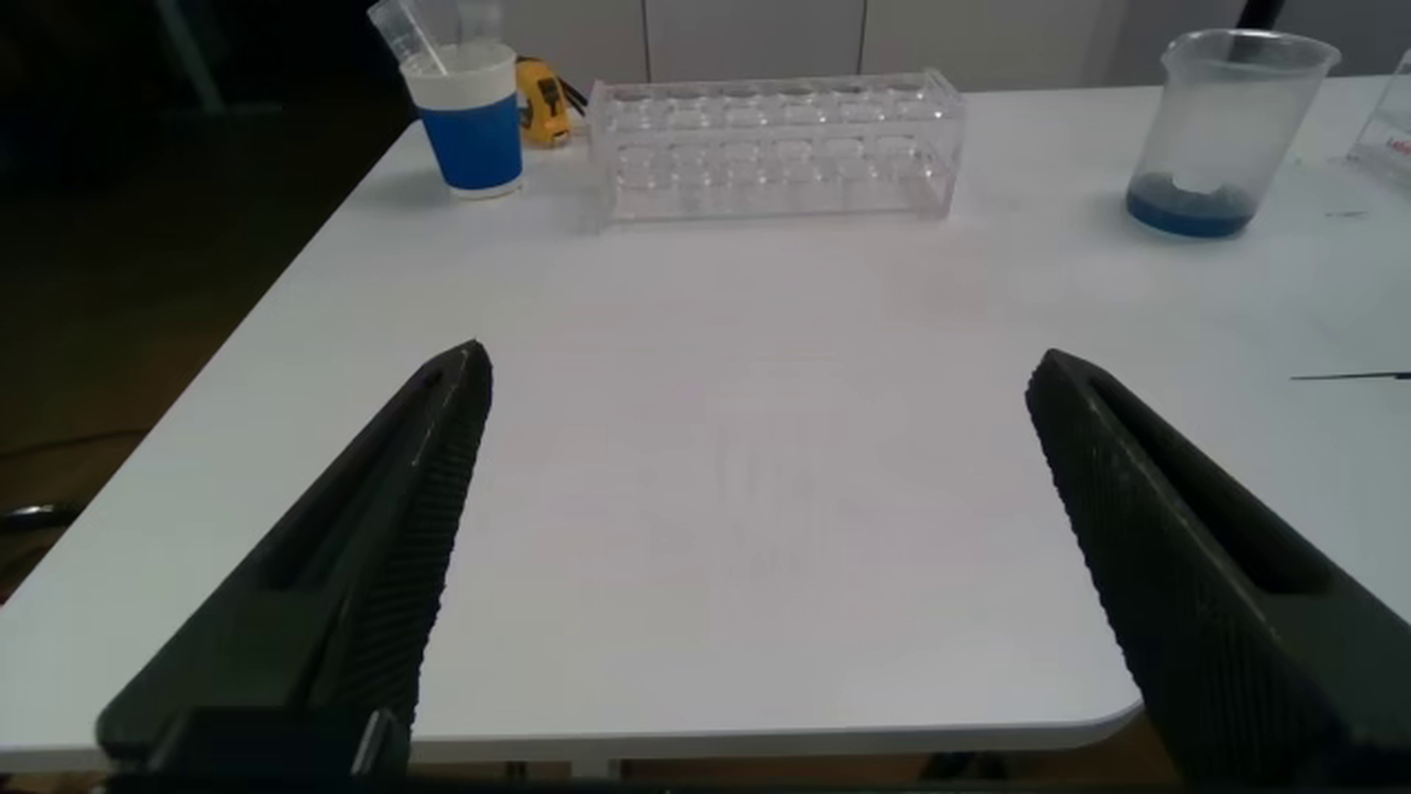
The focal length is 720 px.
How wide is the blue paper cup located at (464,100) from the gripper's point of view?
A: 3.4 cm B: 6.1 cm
B
